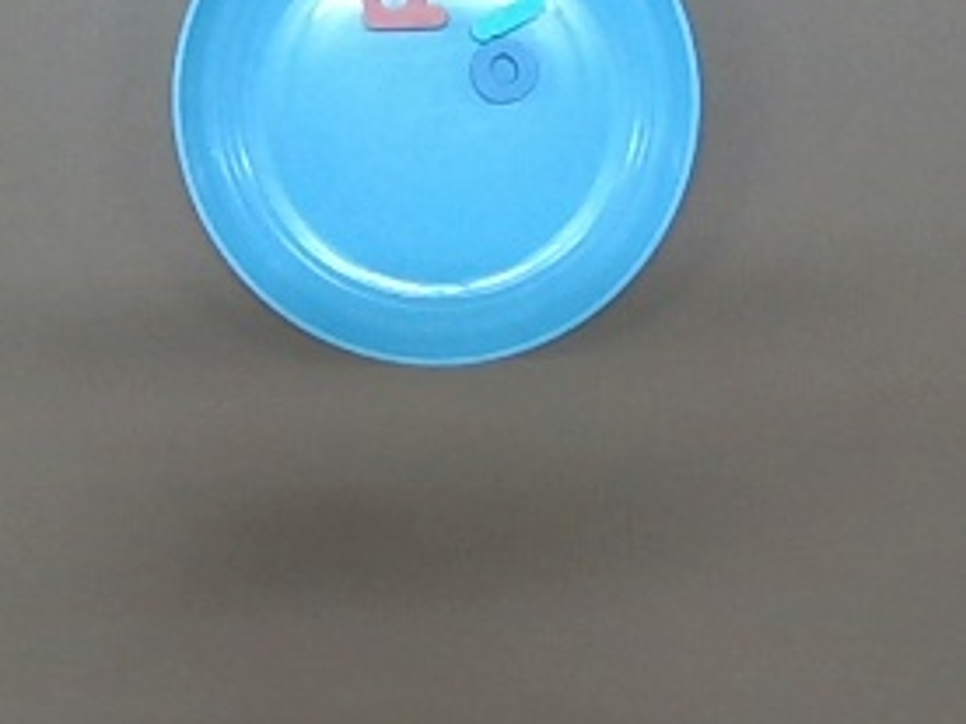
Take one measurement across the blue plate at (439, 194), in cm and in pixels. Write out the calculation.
Actual span ≈ 19.7 cm
Opposite edges: (176, 101), (698, 101)
Apparent span = 698 - 176 = 522 px
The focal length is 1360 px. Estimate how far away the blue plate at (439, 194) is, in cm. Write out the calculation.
Distance = focal length · actual span / apparent span = 1360 · 19.7 / 522 = 51.3 cm
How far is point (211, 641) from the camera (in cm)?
58.1
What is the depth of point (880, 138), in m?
0.540
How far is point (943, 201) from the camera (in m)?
0.547
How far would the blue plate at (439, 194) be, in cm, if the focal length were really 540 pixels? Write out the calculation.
Distance = focal length · actual span / apparent span = 540 · 19.7 / 522 = 20.4 cm
